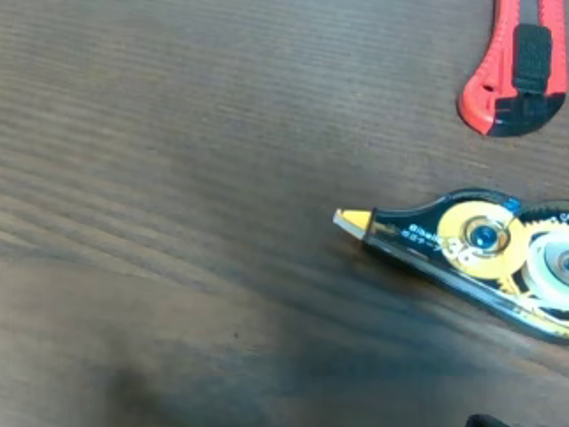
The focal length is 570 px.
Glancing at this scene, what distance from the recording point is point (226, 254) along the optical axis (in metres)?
0.23

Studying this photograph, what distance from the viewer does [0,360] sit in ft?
0.63

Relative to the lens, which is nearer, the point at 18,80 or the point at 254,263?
the point at 254,263

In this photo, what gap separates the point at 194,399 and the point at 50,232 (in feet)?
0.30

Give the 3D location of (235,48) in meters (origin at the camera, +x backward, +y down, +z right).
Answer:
(-0.294, -0.083, -0.026)

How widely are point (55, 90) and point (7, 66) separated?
34 mm

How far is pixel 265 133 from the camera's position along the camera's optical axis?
10.36 inches

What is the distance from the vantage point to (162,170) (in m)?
0.25

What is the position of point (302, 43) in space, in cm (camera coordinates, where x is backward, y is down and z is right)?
(-29.8, -8.5, 0.7)

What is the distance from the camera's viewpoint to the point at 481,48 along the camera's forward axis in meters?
0.30

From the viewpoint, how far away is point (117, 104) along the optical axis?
26.7cm

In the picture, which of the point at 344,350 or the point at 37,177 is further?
the point at 37,177

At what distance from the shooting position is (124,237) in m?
0.23

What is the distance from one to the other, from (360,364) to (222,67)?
15.8 centimetres

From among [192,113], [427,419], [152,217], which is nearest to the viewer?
[427,419]

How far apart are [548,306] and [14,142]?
227 millimetres

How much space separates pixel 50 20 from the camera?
0.30 metres

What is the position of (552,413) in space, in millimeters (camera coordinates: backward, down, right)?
(-203, 67, 87)

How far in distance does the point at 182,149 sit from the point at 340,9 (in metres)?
0.12

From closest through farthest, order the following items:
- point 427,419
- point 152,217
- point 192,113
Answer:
point 427,419 → point 152,217 → point 192,113

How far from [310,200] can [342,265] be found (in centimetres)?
3.2

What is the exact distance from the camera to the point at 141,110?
266 mm

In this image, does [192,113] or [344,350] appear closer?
[344,350]
